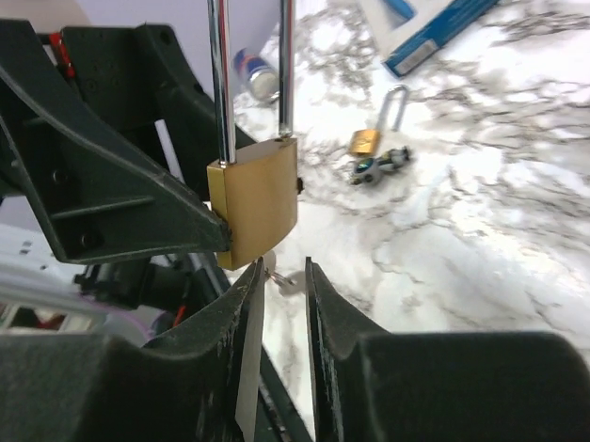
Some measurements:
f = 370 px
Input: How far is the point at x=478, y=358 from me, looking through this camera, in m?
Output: I'd estimate 0.032 metres.
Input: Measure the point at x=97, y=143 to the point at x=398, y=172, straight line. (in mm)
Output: Just about 262 millimetres.
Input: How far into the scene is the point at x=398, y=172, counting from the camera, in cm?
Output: Looks like 33.9 centimetres.
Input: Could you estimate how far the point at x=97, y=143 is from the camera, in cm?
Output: Roughly 14.1 centimetres.
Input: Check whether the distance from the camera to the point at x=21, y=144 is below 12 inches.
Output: Yes
